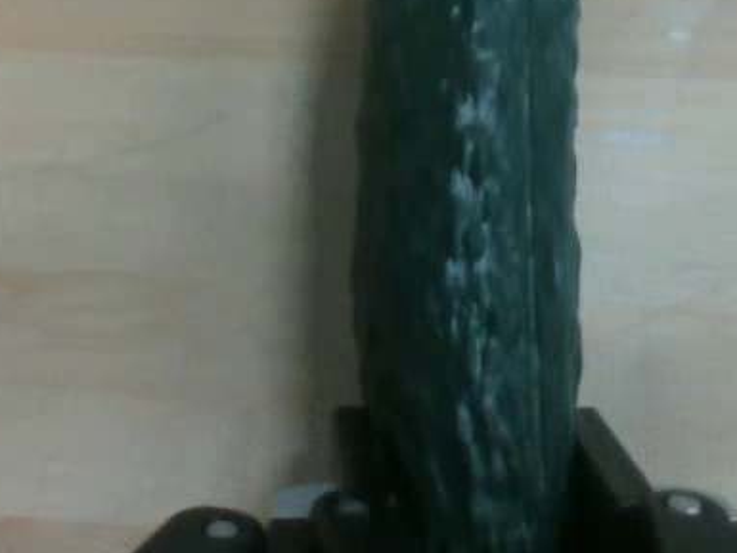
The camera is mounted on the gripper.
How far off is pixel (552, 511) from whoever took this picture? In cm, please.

Estimated at 15.7 cm.

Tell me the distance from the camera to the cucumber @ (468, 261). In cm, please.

Looks like 15.7 cm.

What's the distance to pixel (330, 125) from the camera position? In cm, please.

Approximately 22.6 cm.

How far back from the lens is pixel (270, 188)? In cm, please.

The camera is 22.4 cm from pixel (270, 188).

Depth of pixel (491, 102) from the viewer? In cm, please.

Pixel (491, 102) sits about 16.2 cm away.

